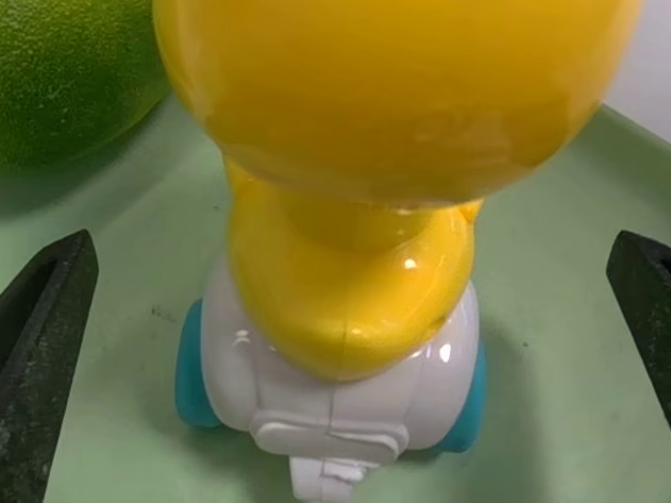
Question: Please tell me the depth of the point at x=228, y=369 as seen from the camera.
Answer: Approx. 11.5 centimetres.

Question: Please tell me the depth of the upright duck at pixel x=364, y=107 as seen from the camera.
Answer: Approx. 6.1 centimetres.

Question: Please tell me the depth of the point at x=338, y=272 as seen from the camera.
Answer: Approx. 9.8 centimetres.

Question: Please tell me the depth of the point at x=569, y=465 as seen from the camera.
Answer: Approx. 14.6 centimetres.

Question: Please tell me the depth of the point at x=513, y=355 as seen from the camera.
Answer: Approx. 15.7 centimetres.

Question: Please tell me the depth of the point at x=374, y=286 as seen from the camera.
Answer: Approx. 9.9 centimetres.

